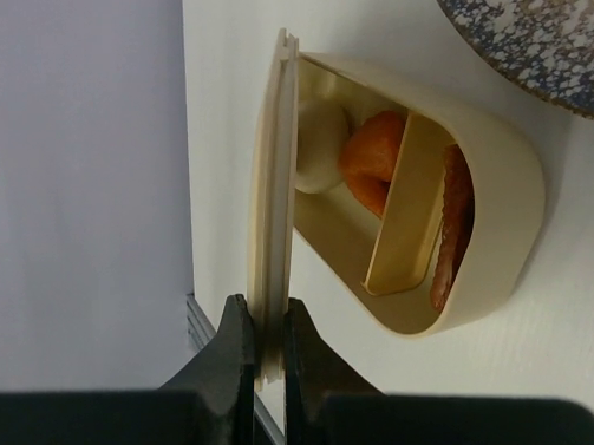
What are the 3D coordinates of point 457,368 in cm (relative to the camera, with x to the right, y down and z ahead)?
(8.2, 7.5, 23.6)

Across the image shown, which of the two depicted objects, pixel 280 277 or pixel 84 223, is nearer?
pixel 280 277

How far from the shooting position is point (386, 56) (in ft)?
0.863

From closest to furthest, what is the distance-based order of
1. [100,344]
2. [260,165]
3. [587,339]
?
1. [260,165]
2. [587,339]
3. [100,344]

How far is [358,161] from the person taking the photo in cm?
25.8

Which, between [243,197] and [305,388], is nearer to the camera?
[305,388]

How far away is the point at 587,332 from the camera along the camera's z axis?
176 millimetres

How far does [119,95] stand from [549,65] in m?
0.602

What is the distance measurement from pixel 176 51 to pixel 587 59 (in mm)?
604

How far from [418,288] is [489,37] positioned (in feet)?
0.409

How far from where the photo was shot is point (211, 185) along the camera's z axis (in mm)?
591

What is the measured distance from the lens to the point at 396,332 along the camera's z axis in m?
0.212

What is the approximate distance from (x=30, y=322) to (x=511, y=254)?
2.363ft

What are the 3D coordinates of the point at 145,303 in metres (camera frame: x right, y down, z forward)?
(-0.255, 0.137, 0.763)

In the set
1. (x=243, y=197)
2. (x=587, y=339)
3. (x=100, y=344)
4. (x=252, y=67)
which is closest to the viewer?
(x=587, y=339)

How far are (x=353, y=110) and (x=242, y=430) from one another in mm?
238

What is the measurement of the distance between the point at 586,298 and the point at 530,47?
0.309 feet

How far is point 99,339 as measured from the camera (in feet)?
2.443

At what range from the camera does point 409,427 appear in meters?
0.032

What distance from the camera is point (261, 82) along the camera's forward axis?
0.416 m

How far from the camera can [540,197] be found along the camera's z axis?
0.181 meters

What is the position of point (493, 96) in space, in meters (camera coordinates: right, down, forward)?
(0.084, -0.054, 0.204)

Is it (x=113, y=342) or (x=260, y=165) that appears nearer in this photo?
(x=260, y=165)
